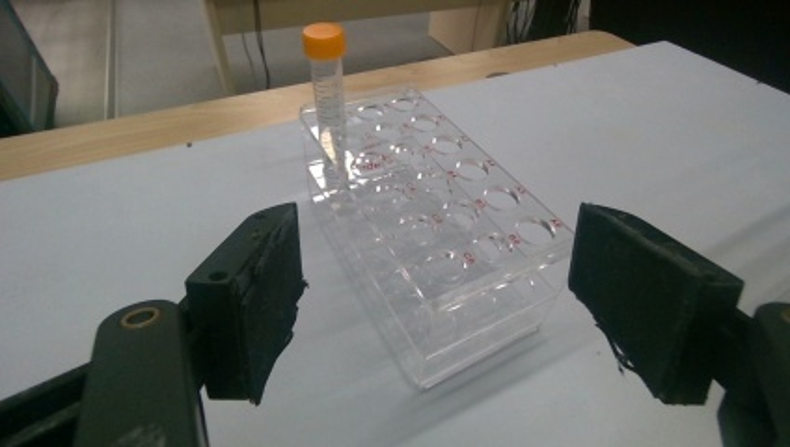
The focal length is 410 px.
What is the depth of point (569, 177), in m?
0.322
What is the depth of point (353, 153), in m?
0.214
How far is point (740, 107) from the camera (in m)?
0.416
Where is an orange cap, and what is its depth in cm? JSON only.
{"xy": [321, 36], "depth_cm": 19.4}
